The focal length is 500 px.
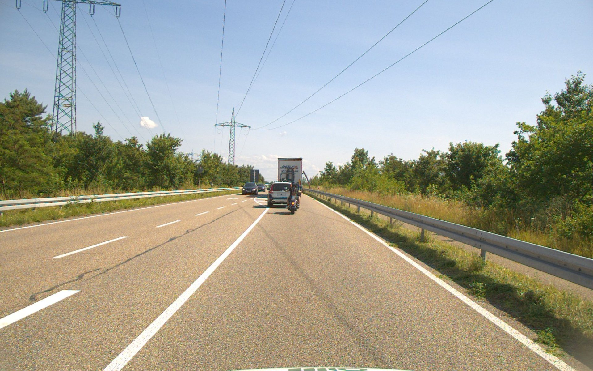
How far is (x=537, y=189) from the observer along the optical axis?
640 inches

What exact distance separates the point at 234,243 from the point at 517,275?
659 cm

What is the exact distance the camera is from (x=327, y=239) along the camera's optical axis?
45.1 feet

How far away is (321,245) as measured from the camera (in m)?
12.4

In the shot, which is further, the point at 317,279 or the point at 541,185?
the point at 541,185

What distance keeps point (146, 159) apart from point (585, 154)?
3826 centimetres

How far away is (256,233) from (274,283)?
7.34m

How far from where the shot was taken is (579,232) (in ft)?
41.2

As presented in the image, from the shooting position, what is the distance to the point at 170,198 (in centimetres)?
3583

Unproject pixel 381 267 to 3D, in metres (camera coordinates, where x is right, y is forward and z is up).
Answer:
(1.50, 9.28, -1.50)

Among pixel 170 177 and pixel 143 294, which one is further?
pixel 170 177

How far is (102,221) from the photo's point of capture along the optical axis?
61.0ft

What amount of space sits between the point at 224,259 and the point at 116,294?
3.32m

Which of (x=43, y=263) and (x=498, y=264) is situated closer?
(x=43, y=263)

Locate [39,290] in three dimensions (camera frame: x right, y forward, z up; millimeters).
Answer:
(-3653, 6953, -1427)

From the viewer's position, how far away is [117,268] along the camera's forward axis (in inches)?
343

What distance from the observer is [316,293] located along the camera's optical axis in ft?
22.9

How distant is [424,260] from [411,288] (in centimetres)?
287

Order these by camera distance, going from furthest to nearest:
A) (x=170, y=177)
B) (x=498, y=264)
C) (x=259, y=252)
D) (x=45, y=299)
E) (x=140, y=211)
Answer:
(x=170, y=177) > (x=140, y=211) > (x=259, y=252) > (x=498, y=264) > (x=45, y=299)

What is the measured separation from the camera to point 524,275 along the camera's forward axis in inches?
344

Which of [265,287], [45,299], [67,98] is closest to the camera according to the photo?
[45,299]

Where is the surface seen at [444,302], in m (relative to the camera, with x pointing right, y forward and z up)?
(1.89, 6.57, -1.51)

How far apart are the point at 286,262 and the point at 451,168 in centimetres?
3991
